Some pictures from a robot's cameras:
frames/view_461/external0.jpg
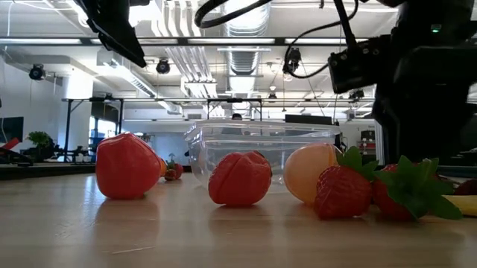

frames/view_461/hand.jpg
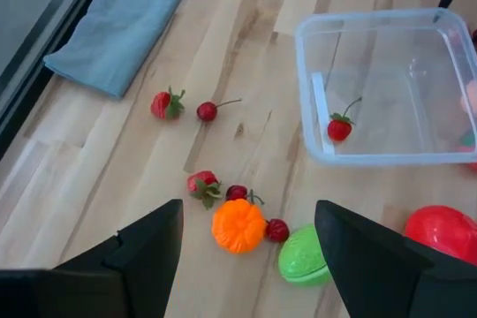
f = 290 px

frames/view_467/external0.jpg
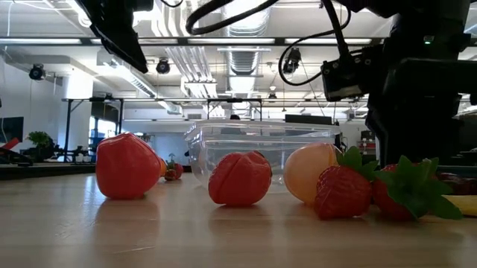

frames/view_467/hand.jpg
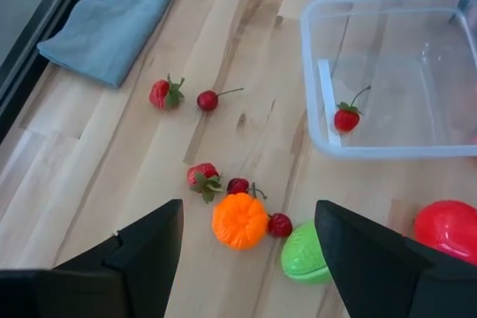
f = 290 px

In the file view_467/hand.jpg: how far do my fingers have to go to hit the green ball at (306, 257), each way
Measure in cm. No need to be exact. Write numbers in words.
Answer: right six centimetres, down eleven centimetres, forward eleven centimetres
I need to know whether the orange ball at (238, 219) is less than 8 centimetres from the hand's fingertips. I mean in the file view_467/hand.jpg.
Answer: no
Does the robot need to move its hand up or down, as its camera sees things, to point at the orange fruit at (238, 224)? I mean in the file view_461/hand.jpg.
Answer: down
